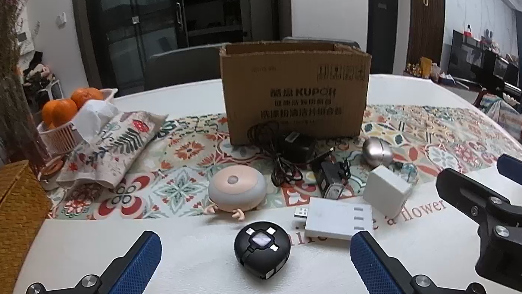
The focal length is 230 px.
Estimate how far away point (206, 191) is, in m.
0.301
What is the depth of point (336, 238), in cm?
21.9
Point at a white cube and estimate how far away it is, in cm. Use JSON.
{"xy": [387, 189], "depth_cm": 23.2}
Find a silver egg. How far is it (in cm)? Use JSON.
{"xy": [377, 150], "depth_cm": 30.7}
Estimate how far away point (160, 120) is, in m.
0.433
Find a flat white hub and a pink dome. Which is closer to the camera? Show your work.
Flat white hub: pixel (335, 222), depth ≈ 22.6 cm
Pink dome: pixel (237, 188), depth ≈ 25.8 cm
Comparison: 22.6 < 25.8
Answer: flat white hub
